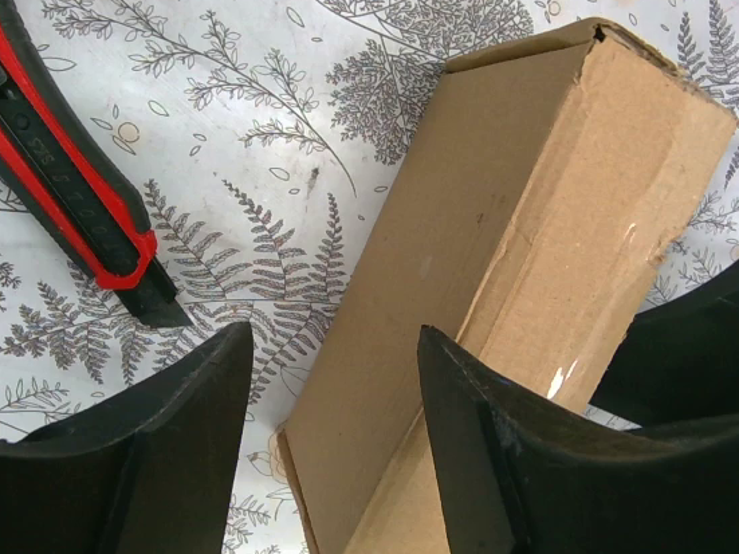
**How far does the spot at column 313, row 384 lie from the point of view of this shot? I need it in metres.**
0.229

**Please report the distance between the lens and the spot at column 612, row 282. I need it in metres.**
0.153

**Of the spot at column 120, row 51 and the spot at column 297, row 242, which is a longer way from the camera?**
spot at column 297, row 242

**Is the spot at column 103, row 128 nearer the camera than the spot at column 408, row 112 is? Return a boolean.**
True

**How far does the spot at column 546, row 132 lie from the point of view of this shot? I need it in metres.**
0.142

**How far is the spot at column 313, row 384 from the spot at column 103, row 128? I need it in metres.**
0.132

